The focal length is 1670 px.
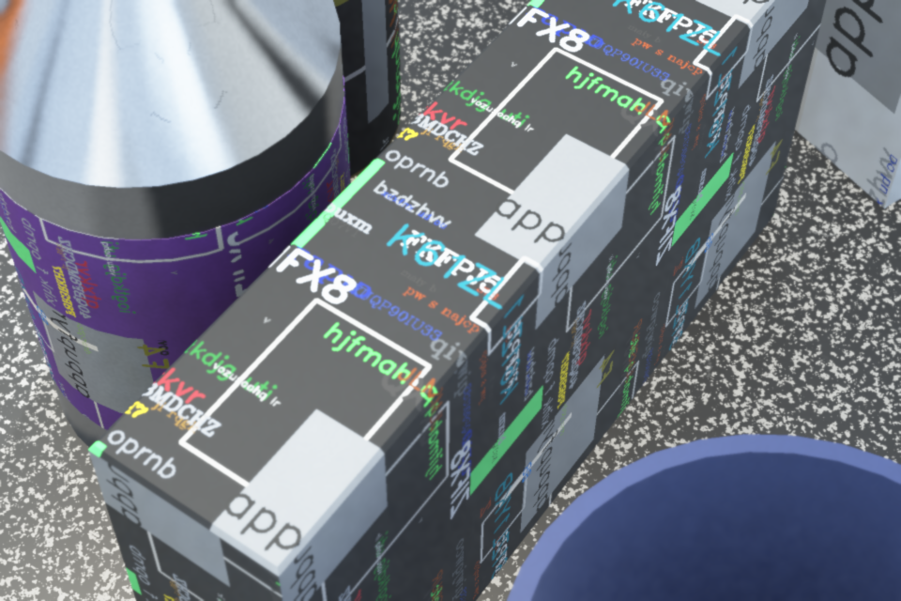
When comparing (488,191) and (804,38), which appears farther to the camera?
(804,38)

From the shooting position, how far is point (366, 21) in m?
0.358

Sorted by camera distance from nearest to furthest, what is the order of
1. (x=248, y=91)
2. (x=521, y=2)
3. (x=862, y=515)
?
(x=862, y=515)
(x=248, y=91)
(x=521, y=2)

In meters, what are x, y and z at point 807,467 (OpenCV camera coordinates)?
(0.051, 0.024, 0.241)

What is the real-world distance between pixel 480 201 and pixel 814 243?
0.136 meters

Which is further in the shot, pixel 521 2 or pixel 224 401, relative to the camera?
pixel 521 2

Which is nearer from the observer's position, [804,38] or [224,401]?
[224,401]

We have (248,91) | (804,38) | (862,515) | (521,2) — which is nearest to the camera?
(862,515)

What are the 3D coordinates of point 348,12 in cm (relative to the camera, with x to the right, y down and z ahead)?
(-2.1, -6.0, 35.2)

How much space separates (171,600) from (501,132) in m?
0.095

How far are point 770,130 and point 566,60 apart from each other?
71 mm

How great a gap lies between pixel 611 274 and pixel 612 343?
0.026 m

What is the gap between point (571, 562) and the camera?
236mm

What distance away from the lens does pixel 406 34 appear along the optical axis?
427 millimetres

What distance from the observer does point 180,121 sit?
269 millimetres

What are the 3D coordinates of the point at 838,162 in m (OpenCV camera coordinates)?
(0.092, -0.033, 0.398)

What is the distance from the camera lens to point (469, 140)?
28.3 centimetres

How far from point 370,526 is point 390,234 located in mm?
48

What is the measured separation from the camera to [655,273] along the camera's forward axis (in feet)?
1.069

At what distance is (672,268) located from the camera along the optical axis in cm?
33.5

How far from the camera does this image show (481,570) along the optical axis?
32.2 centimetres

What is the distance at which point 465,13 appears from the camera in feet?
1.416

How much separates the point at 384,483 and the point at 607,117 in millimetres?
77
